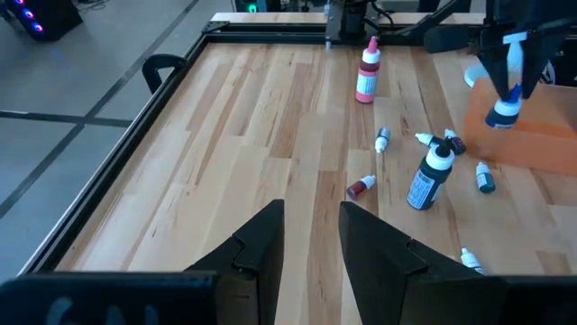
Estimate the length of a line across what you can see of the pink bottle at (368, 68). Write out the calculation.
Actual span ≈ 11.4 cm
Edge pixels: (363, 103), (374, 36)
Apparent span = √((374 - 363)² + (103 - 36)²) = 68 px
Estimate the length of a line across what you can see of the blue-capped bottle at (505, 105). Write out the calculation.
Actual span ≈ 3.0 cm
Edge pixels: (497, 100), (518, 115)
Apparent span = √((518 - 497)² + (115 - 100)²) = 26 px
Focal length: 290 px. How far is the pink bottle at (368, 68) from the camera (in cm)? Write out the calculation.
Depth = focal length × actual span / apparent span = 290 × 11.4 / 68 = 48.6 cm
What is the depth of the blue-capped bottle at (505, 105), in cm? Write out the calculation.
Depth = focal length × actual span / apparent span = 290 × 3.0 / 26 = 33.5 cm
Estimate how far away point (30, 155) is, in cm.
168.0
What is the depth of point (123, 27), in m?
2.788
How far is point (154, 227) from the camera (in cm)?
39.7
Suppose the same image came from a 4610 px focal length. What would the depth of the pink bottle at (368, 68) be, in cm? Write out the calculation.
Depth = focal length × actual span / apparent span = 4610 × 11.4 / 68 = 772.9 cm
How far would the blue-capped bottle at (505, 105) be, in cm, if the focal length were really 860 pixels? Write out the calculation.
Depth = focal length × actual span / apparent span = 860 × 3.0 / 26 = 99.2 cm
